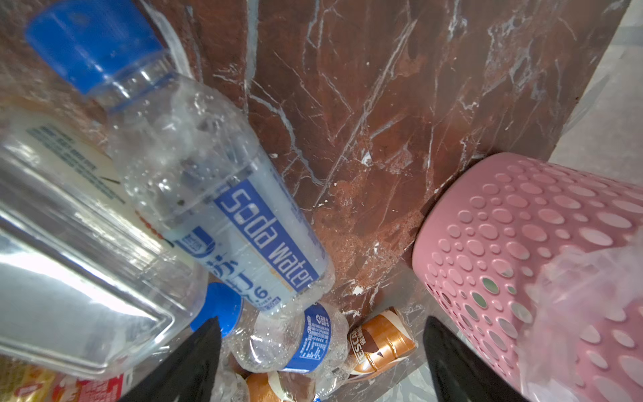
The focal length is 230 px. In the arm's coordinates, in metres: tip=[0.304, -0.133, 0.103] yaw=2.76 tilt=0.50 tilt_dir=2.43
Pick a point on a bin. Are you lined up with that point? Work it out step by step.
Bin: pixel (521, 244)
Where the gripper would land: (286, 264)
Error right in the image: about 0.195 m
Error up in the image: about -0.043 m, after correcting for the viewing angle (in raw pixels, the point is above the landing spot)
Image right, in the arm's axes = (cos(yaw), sin(yaw)) = (cos(2.76), sin(2.76)) = (-0.928, 0.372)
Image up, in the arm's axes = (-sin(yaw), cos(yaw)) = (-0.372, -0.928)
Move = error right * image right + error up * image up = 0.195 * (-0.928, 0.372) + (-0.043) * (-0.372, -0.928) = (-0.165, 0.112) m
Goal = tip + move = (0.304, -0.133) + (-0.165, 0.112) = (0.139, -0.021) m
Length of the move = sqrt((-0.165)^2 + 0.112^2) = 0.199 m
Lined up (within 0.02 m)? 0.199 >= 0.02, so no
